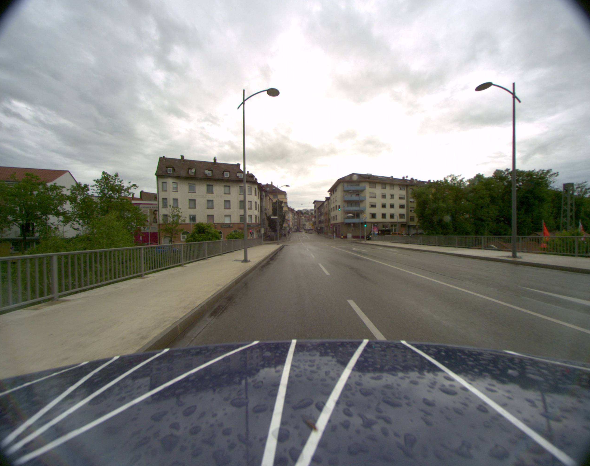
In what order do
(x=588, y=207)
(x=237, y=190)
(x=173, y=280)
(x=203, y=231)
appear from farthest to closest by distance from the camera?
(x=588, y=207) > (x=237, y=190) > (x=203, y=231) > (x=173, y=280)

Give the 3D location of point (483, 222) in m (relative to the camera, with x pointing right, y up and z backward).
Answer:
(44.24, 2.39, -50.12)

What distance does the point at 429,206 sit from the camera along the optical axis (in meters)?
41.9

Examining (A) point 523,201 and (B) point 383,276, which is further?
(A) point 523,201

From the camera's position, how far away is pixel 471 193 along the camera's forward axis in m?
44.4

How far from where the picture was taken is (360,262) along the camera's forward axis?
1524cm

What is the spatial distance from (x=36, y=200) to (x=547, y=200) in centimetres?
10322

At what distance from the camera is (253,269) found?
30.2 feet

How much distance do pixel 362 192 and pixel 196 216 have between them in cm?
4203

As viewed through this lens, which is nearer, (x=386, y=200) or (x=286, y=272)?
(x=286, y=272)

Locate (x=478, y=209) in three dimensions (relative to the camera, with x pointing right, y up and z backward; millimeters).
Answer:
(40260, 5168, -46857)

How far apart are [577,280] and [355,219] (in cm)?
5282

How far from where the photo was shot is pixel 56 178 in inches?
1429

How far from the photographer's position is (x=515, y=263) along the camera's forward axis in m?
10.5

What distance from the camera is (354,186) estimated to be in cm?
5987

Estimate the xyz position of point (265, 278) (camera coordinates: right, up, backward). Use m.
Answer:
(-1.14, -1.74, -8.04)

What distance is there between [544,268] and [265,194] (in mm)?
54310

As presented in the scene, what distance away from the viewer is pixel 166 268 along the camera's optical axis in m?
8.03

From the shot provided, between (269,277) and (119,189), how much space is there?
31671 mm

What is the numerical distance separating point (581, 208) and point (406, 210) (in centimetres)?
5404

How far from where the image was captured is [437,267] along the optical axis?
1241 cm

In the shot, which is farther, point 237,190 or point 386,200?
point 386,200

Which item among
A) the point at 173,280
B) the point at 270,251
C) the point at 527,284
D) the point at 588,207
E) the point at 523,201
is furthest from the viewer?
the point at 588,207
